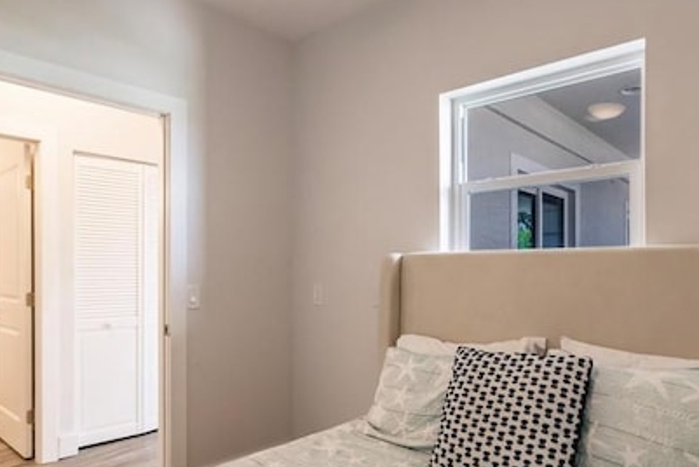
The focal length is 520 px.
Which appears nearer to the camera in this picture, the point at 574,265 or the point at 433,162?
the point at 574,265

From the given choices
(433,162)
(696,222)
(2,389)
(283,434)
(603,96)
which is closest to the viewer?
(696,222)

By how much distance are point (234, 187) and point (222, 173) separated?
106 mm

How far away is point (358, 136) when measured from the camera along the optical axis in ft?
9.62

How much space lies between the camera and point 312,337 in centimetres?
311

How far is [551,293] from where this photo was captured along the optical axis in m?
1.98

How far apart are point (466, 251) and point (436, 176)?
0.41m

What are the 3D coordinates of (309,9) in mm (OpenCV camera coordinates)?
(-213, -1218, 2974)

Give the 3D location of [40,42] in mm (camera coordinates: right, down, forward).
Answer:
(-1309, -801, 2338)

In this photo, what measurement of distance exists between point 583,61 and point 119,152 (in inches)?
121

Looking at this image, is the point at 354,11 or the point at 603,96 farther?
the point at 354,11

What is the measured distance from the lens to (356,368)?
2.85 metres

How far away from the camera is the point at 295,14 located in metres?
3.03

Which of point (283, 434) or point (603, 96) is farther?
point (283, 434)

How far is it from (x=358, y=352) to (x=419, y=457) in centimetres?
114

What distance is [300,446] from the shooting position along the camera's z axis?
6.06 ft

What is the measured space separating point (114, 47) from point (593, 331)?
2469 millimetres

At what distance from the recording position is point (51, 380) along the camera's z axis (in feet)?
10.9

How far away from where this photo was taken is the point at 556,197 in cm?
226

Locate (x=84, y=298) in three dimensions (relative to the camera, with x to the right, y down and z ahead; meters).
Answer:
(-1.83, 0.46, 3.63)

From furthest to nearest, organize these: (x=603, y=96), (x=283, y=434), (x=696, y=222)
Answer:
(x=283, y=434) > (x=603, y=96) > (x=696, y=222)

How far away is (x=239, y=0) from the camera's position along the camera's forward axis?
9.57ft

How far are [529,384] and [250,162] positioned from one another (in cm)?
214
